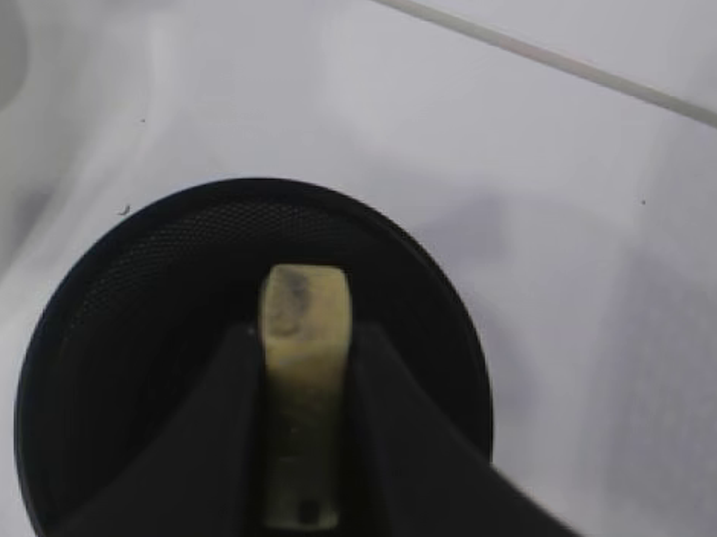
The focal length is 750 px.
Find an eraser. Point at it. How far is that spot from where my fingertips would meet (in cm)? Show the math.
Where the fingertips would meet: at (299, 346), depth ≈ 12.1 cm
Eraser: at (301, 386), depth ≈ 10.3 cm
Ahead = object depth − fingertip depth = 10.3 − 12.1 = -1.8 cm
Right of the fingertips ≈ 0.0 cm
Down from the fingertips ≈ 0.2 cm
Straight-line distance = √(ahead² + right² + down²) = √((-1.8)² + 0.0² + 0.2²) = 1.8 cm
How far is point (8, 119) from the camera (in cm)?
26.0
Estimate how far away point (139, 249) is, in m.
0.14
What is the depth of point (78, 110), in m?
0.26
